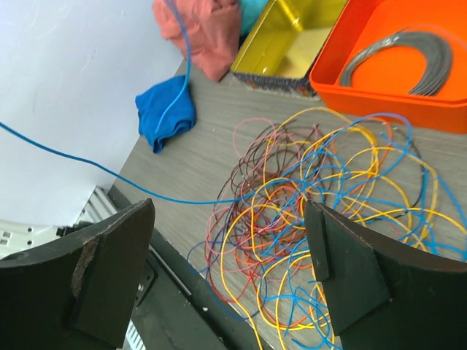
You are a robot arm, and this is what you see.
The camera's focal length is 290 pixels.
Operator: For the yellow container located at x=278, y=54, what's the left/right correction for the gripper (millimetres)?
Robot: right: 81 mm
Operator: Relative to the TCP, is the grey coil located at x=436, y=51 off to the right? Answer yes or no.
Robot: yes
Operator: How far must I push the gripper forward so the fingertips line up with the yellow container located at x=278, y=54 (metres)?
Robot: 0.419 m
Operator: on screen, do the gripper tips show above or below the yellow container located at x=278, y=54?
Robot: below
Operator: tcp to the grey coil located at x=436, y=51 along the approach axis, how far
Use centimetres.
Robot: 23.2 cm
